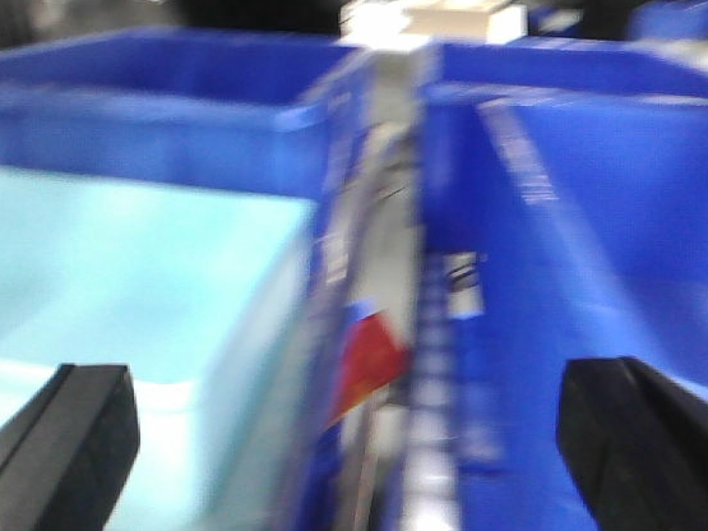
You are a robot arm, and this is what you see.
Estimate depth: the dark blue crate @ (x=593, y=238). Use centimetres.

About 62.0 centimetres

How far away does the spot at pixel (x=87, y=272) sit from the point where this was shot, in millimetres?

About 484 millimetres

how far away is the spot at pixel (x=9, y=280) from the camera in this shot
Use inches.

About 18.9 inches

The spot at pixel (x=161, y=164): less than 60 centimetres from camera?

Yes

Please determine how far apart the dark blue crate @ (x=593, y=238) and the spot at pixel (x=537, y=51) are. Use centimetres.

About 43.3 centimetres

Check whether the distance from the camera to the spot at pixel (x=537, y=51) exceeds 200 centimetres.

No

